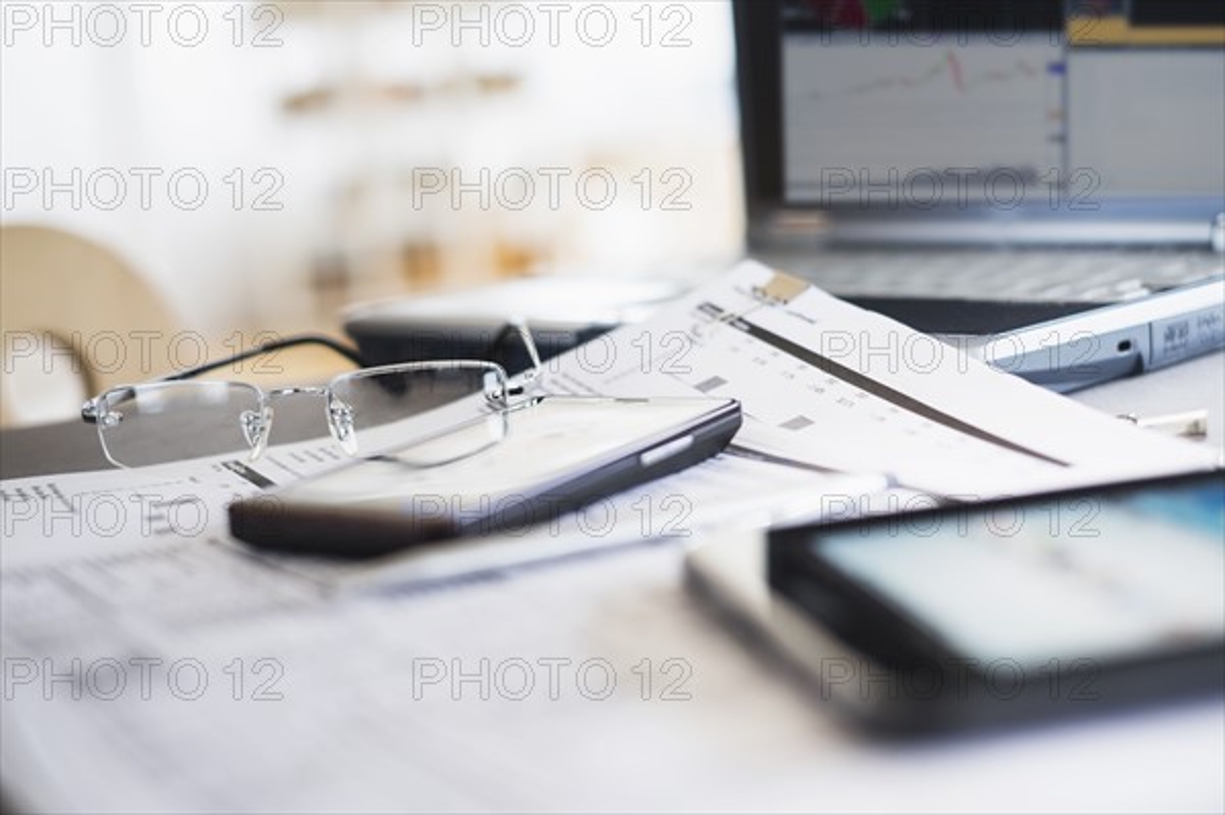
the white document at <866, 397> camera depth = 664 mm
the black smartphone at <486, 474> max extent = 133 mm
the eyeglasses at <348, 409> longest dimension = 143 mm
